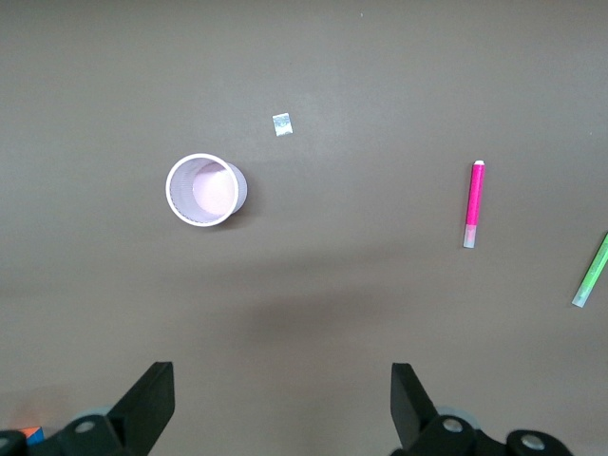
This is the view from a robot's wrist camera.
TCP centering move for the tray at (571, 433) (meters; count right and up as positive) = Tray not found.
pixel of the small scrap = (281, 124)
